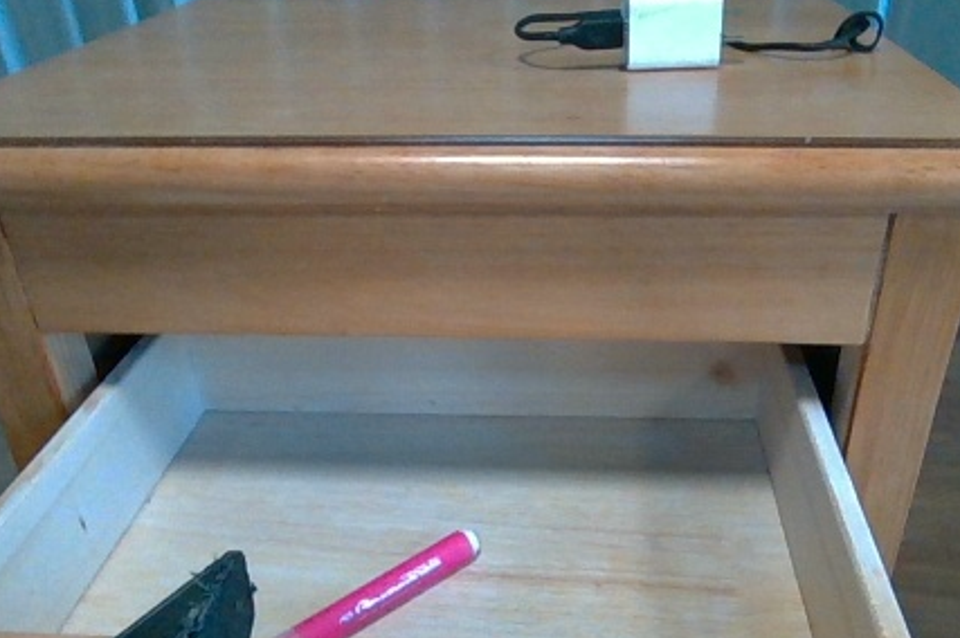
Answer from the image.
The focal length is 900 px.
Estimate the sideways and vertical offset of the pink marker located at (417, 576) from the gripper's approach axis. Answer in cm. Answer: 6.2 centimeters left / 22.0 centimeters down
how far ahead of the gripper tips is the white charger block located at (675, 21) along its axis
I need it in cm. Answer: 39.2 centimeters
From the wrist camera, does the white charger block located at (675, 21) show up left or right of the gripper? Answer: Right
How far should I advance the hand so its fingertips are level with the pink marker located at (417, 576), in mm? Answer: 237 millimeters
